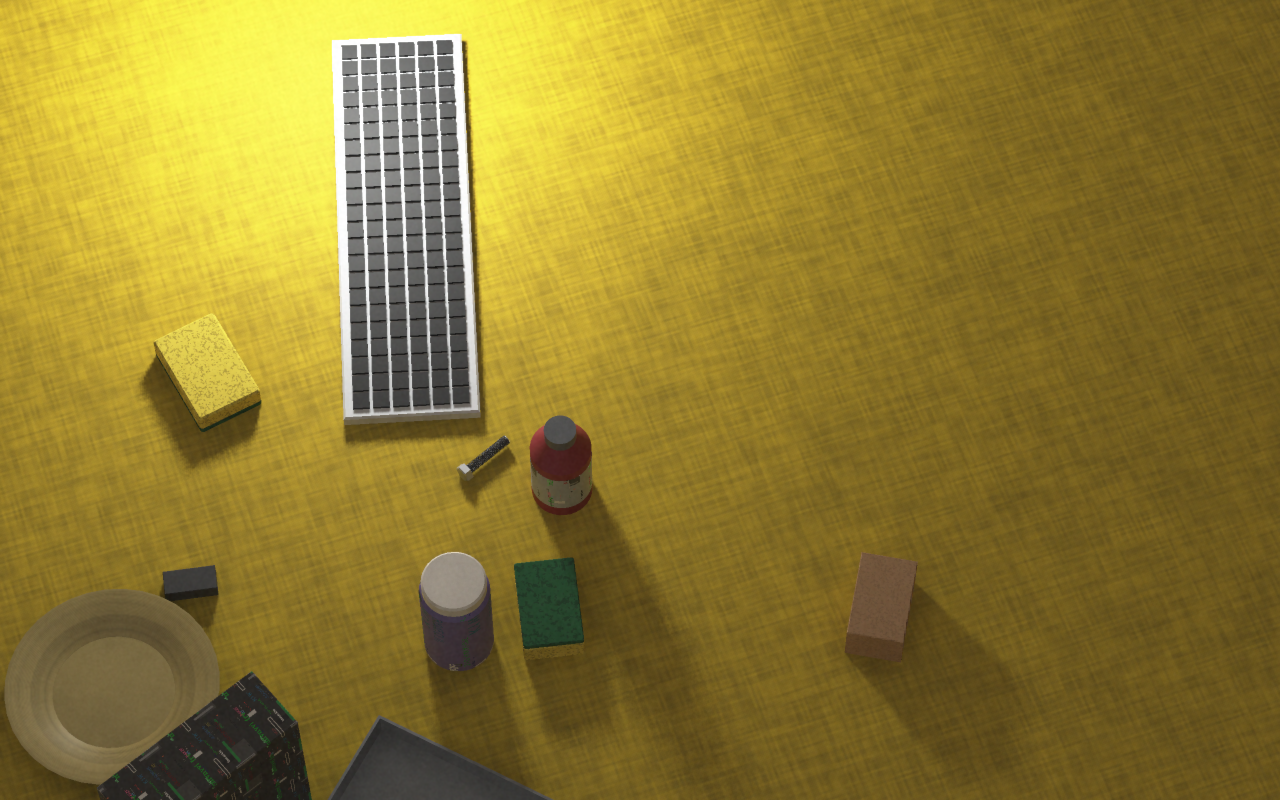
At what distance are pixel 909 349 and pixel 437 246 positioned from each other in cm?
46.9

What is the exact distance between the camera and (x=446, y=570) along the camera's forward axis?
11.685 feet

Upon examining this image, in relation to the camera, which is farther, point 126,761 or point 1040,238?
point 1040,238

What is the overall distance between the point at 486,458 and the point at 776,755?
1.327 ft

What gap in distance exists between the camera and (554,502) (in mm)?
3712

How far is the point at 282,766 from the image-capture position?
345.4 cm

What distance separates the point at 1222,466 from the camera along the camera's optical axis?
375.9 cm

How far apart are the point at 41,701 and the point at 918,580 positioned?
32.22 inches

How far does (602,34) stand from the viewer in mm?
3996

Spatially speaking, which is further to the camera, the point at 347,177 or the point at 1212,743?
the point at 347,177

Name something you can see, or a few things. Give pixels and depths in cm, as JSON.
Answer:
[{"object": "bottle", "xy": [561, 466], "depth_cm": 365.9}, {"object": "jar", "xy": [456, 611], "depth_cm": 354.5}]

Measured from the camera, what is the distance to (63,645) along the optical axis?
3.659 m

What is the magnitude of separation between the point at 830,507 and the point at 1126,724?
13.67 inches

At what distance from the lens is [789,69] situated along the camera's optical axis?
3.975 m

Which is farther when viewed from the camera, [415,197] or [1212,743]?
[415,197]

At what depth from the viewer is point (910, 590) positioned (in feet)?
11.966

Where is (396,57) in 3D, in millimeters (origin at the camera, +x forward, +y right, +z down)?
(3965, -244, -343)

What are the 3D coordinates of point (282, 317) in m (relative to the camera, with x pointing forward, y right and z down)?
(3.837, -0.346, -0.080)
